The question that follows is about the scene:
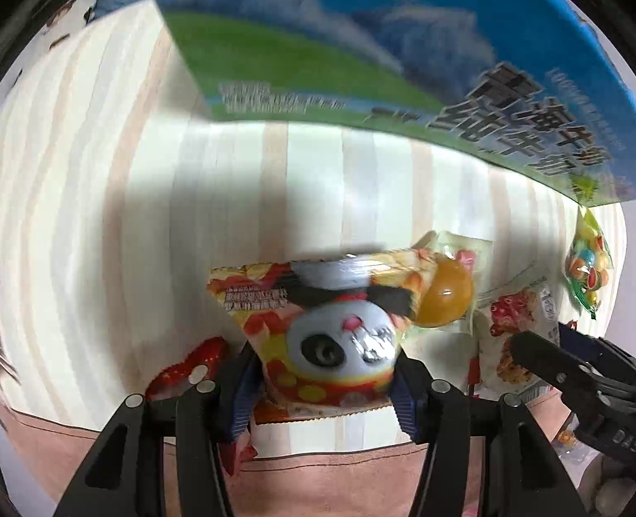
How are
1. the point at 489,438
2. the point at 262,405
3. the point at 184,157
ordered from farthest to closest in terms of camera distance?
the point at 184,157, the point at 262,405, the point at 489,438

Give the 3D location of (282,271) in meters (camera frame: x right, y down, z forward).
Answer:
(-0.013, 0.005, 0.090)

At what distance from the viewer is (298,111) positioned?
0.365 ft

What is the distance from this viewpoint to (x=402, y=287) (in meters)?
0.09

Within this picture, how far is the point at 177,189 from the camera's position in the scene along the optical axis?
4.53 inches

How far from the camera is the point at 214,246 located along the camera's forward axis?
11.9 cm

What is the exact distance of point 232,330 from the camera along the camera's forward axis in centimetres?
12.4

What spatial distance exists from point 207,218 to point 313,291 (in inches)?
2.75

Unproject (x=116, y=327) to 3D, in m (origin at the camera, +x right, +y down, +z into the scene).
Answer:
(-0.117, 0.038, 0.110)

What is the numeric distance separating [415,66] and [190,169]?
11.3 cm

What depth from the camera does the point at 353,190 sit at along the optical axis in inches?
5.03

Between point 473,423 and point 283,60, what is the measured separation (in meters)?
0.14

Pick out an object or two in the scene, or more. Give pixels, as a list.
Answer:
- grey-white packet (497,355)

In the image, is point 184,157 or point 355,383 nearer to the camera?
point 355,383

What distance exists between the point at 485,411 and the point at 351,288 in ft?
0.22

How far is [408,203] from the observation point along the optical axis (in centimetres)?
13.2

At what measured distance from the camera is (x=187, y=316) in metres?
0.12
